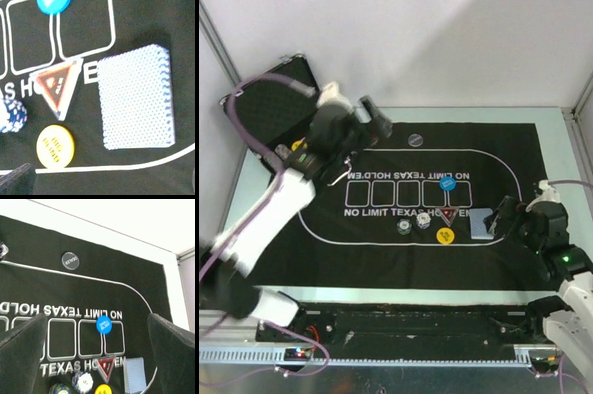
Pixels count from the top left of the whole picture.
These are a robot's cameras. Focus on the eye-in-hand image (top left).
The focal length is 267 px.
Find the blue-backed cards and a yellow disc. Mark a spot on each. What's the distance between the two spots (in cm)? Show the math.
Blue-backed cards: pixel (136, 98), depth: about 24.4 cm
Yellow disc: pixel (55, 146), depth: about 30.4 cm
Offset in the image plane: about 10.0 cm
Depth offset = 30.4 - 24.4 = 6.0 cm
Straight-line distance = sqrt(offset in the image plane^2 + depth offset^2) = sqrt(10.0^2 + 6.0^2) = 11.7 cm
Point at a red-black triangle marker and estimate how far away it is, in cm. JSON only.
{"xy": [57, 86], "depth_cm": 29.8}
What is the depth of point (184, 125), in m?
0.244
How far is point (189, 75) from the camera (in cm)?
24.2
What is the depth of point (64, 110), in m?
0.298
